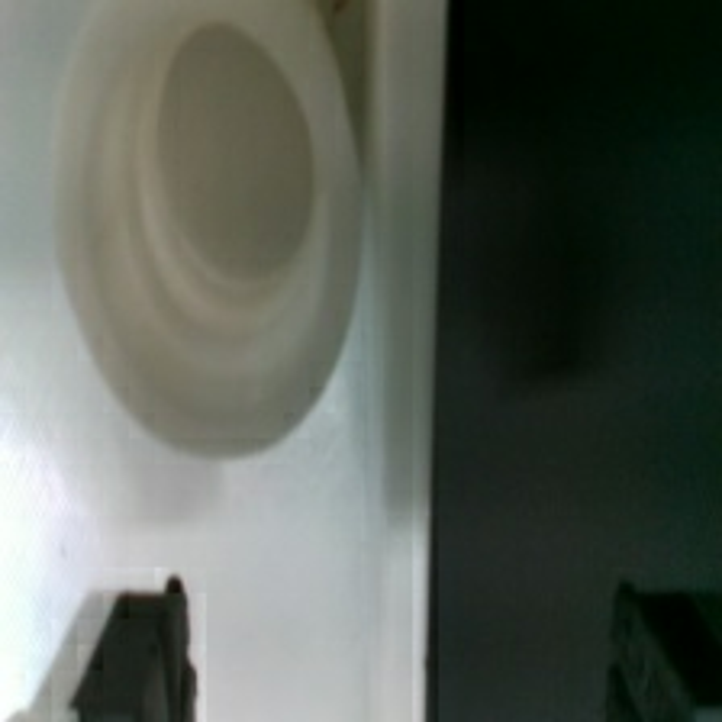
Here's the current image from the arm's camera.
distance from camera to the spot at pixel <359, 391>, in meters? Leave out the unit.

0.103

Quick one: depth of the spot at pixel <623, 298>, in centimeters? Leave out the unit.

10.6

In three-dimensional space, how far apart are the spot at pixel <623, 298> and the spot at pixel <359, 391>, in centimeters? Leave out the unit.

5.6

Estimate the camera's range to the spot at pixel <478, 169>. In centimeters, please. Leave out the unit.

9.6

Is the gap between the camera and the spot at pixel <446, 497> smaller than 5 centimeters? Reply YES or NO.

NO

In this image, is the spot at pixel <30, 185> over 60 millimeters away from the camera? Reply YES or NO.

YES

